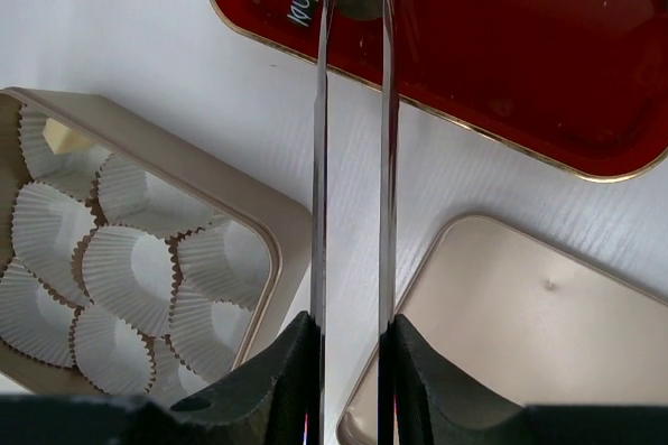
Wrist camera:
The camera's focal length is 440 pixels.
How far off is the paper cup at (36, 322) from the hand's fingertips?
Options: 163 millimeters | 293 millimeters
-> 293 millimeters
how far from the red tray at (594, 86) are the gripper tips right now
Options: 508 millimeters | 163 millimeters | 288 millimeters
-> 163 millimeters
